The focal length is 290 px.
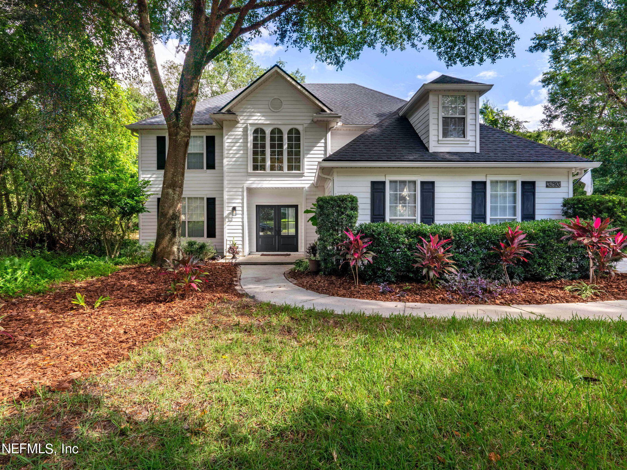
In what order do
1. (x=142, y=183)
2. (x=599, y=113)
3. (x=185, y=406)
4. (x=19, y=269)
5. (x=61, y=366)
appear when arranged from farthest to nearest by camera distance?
(x=599, y=113), (x=142, y=183), (x=19, y=269), (x=61, y=366), (x=185, y=406)

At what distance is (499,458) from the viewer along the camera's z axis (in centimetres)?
164

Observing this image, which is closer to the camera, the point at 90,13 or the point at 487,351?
the point at 487,351

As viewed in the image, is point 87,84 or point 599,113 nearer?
point 87,84

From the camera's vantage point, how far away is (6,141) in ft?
25.6

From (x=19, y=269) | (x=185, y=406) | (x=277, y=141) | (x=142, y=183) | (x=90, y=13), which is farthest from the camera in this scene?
(x=277, y=141)

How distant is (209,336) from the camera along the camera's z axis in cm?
346

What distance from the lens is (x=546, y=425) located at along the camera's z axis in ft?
6.24

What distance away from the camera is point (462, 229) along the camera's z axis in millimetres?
6290

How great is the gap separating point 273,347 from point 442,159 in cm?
795

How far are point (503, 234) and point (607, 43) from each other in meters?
16.9

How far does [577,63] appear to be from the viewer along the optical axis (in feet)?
51.4

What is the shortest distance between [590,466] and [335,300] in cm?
387

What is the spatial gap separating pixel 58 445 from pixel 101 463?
0.41 m

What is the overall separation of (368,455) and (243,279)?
5.96 m

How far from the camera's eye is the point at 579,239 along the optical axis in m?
5.69

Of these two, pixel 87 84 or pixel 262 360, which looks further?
pixel 87 84

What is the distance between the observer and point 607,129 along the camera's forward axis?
16479mm

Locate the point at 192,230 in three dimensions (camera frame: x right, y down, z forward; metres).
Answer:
(-5.34, -0.22, 12.61)

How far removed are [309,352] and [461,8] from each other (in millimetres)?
10802

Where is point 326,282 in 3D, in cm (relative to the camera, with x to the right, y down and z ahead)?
(29, 109, 663)

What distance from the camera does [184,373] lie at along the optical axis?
2.57 m

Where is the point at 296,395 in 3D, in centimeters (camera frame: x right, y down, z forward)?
(-13, 124, 222)
